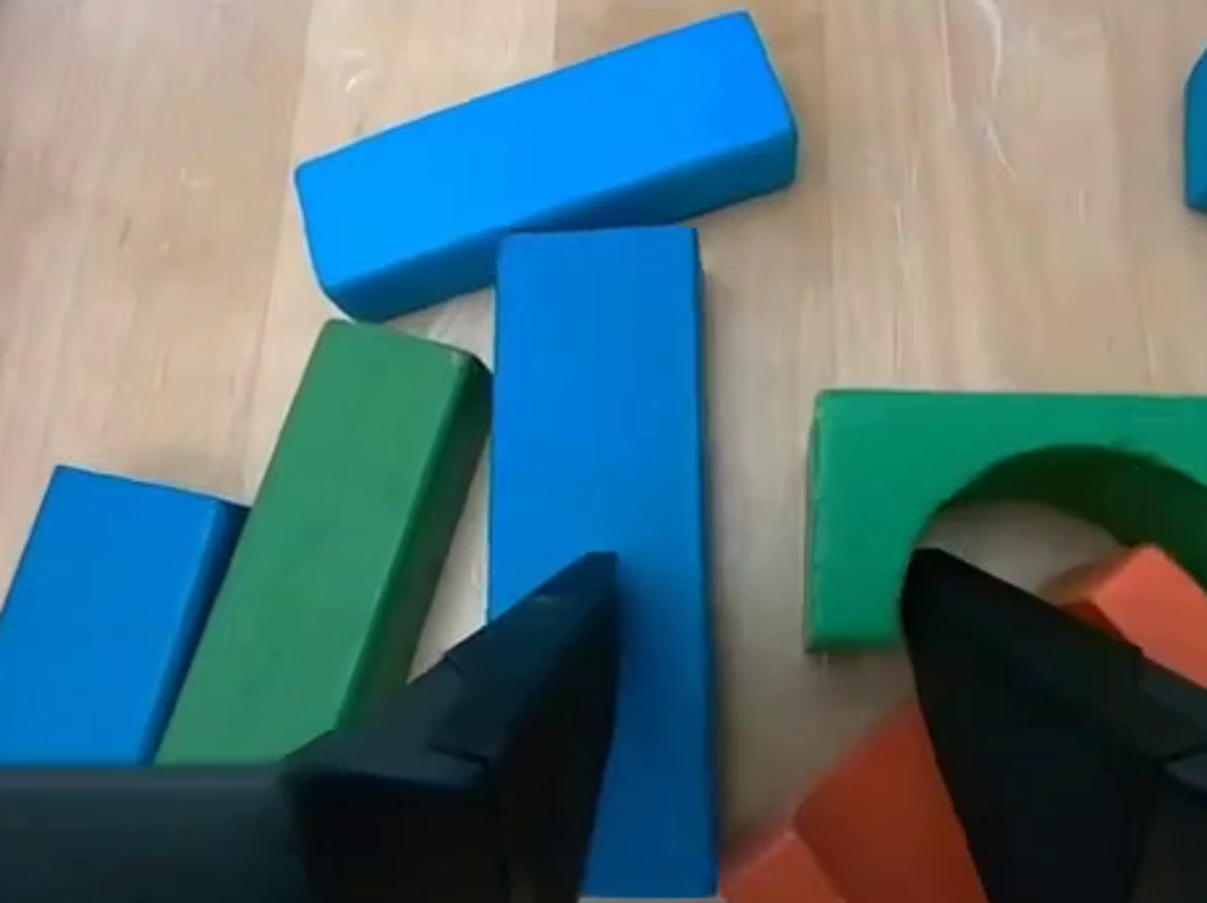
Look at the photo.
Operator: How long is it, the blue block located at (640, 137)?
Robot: about 77 mm
